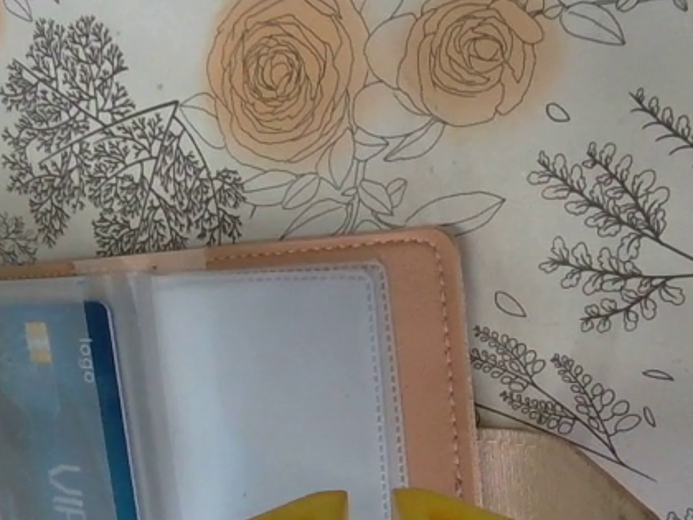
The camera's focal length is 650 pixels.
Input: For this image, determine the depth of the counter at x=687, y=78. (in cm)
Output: It's about 10.7 cm away.
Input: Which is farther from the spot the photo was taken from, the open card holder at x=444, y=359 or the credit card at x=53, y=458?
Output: The credit card is more distant.
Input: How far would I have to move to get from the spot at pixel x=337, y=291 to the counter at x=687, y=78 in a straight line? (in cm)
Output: Estimated: 7.8 cm.
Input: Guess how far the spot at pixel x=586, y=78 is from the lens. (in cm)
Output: 11.4 cm.
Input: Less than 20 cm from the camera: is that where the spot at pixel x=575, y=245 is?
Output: yes
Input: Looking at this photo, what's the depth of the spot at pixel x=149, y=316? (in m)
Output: Maybe 0.163 m.
